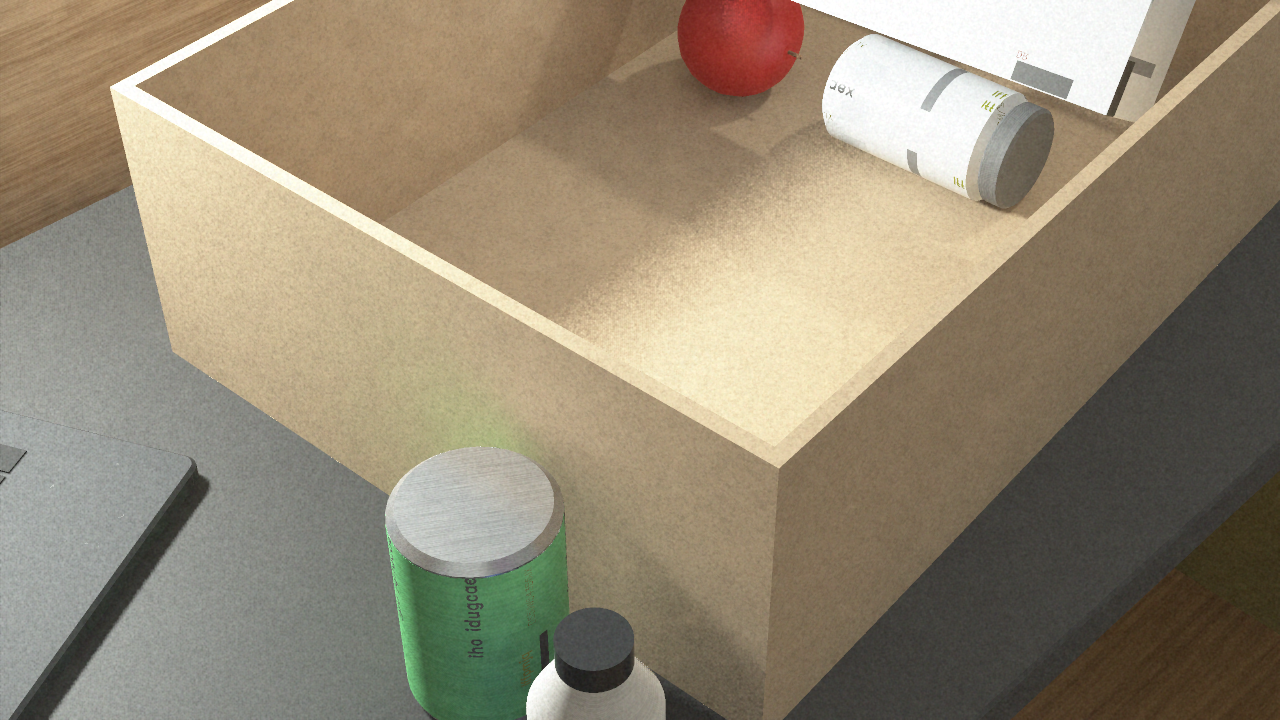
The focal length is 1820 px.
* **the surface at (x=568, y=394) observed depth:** 29.5 in
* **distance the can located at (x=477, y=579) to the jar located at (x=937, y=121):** 17.9 in
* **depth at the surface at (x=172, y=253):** 36.4 in
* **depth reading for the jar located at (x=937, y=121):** 41.1 in
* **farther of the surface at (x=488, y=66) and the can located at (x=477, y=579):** the surface at (x=488, y=66)
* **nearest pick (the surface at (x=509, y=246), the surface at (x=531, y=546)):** the surface at (x=531, y=546)
